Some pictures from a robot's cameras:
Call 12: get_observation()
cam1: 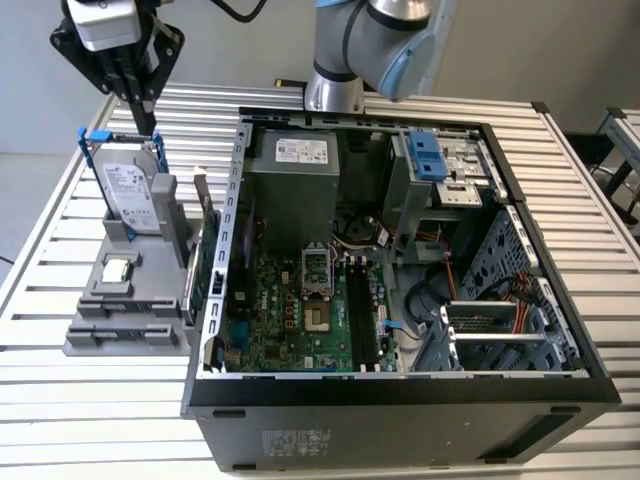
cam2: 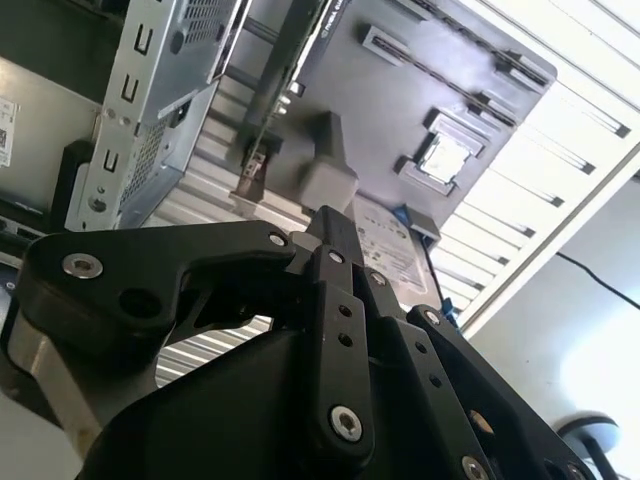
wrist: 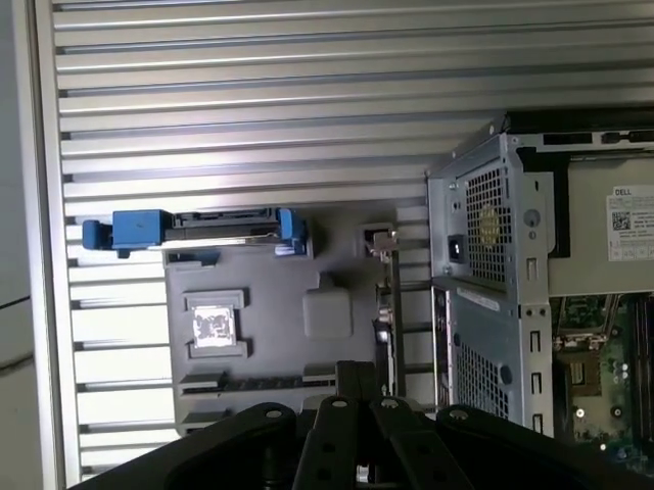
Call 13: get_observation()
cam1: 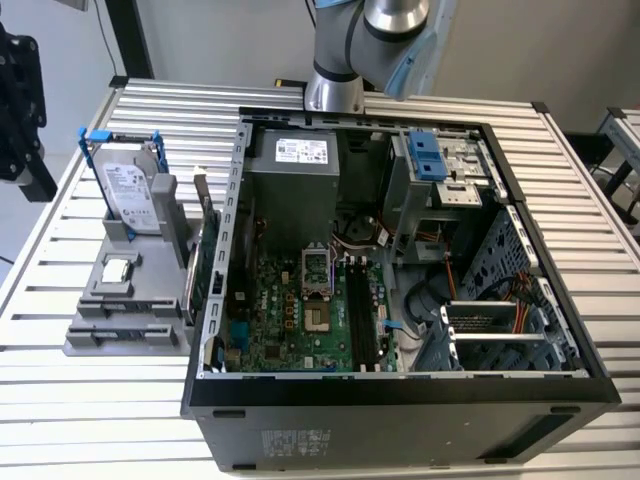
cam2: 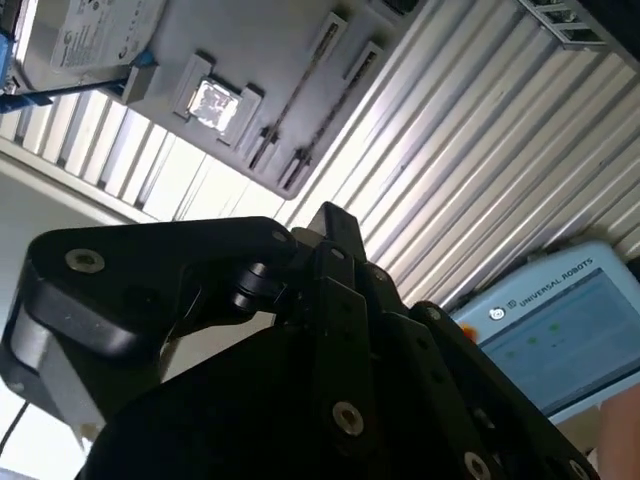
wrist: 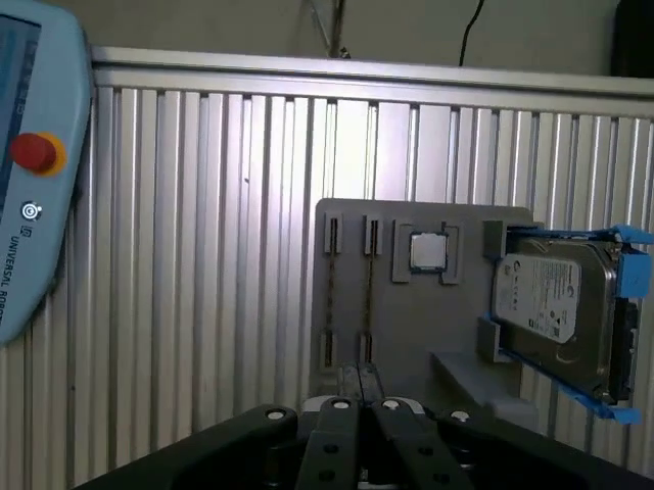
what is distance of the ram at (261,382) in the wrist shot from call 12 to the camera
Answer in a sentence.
From where the picture was taken, the ram at (261,382) in the wrist shot from call 12 is about 0.363 m away.
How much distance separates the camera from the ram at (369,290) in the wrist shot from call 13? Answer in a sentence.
The range from the camera to the ram at (369,290) in the wrist shot from call 13 is 0.377 m.
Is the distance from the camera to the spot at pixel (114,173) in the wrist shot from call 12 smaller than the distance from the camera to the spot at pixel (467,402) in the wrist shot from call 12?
no
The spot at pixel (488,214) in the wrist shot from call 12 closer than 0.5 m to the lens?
yes
